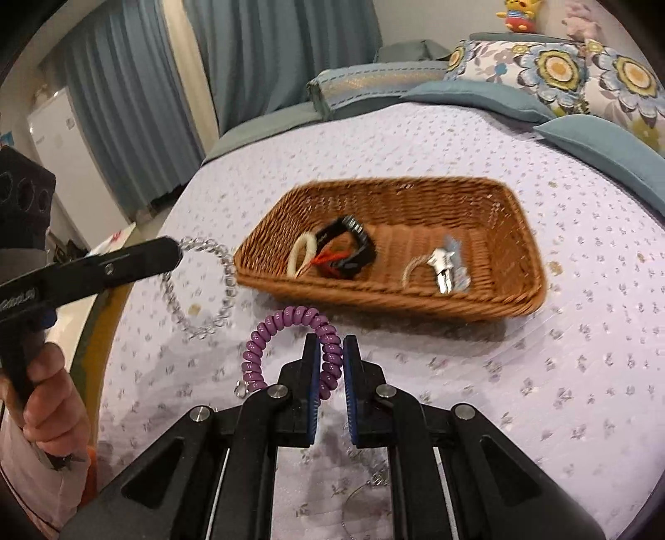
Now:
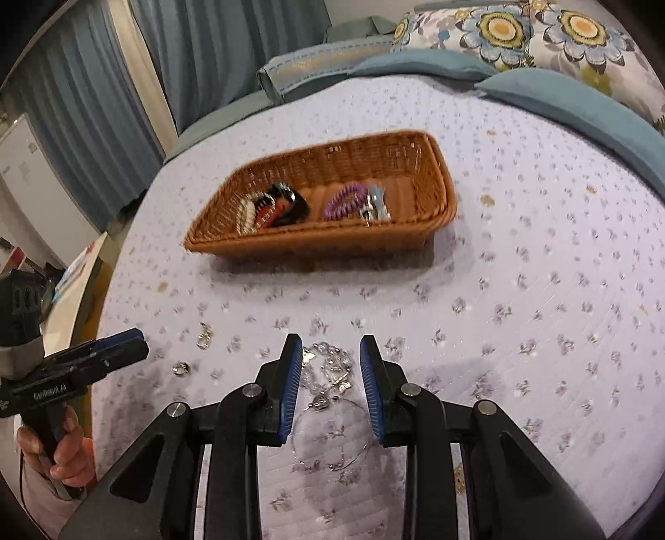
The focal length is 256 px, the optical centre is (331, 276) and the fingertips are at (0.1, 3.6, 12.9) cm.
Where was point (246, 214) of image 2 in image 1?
[307, 249]
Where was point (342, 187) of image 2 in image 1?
[410, 231]
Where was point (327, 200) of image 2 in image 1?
[396, 247]
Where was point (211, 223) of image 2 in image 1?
[260, 249]
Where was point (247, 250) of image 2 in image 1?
[304, 295]
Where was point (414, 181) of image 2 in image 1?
[486, 236]
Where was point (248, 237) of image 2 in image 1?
[311, 285]
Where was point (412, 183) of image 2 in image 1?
[485, 239]
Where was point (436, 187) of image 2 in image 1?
[524, 259]
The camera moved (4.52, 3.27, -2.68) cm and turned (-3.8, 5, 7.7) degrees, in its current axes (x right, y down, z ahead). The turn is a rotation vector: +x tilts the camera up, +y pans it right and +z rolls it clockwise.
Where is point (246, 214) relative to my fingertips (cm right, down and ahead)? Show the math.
Same point in image 1: (307, 249)
Lens distortion: too large to triangulate
Estimated depth ≈ 27.8 cm
Right of the camera ≈ -9.8 cm
Down from the camera ≈ -7.2 cm
From the fingertips = (right, down, depth) - fingertips = (-9.8, -7.2, 27.8) - (0.1, 3.6, 12.9) = (-9.9, -10.8, 14.9) cm
Between the fingers? no
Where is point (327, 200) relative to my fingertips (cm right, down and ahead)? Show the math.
Same point in image 1: (396, 247)
Lens distortion: small
Without the rotation = (396, 247) rotated by (3.8, -5, -7.7) degrees = (368, 223)
Shift in x = 368 - 327 = 41 px
Pixels from centre = 368 - 331 = 37 px
Depth = (focal length × move right - pixels from centre × move ahead) / shift = (256 × 4.52 - 37 × (-2.68)) / 41 = (1157.12 - (-99.16)) / 41 = 1256.28 / 41 = 30.6 cm
Right of the camera ≈ -0.5 cm
Down from the camera ≈ -9.4 cm
From the fingertips = (right, down, depth) - fingertips = (-0.5, -9.4, 30.6) - (0.1, 3.6, 12.9) = (-0.6, -13.0, 17.7) cm
Between the fingers? no
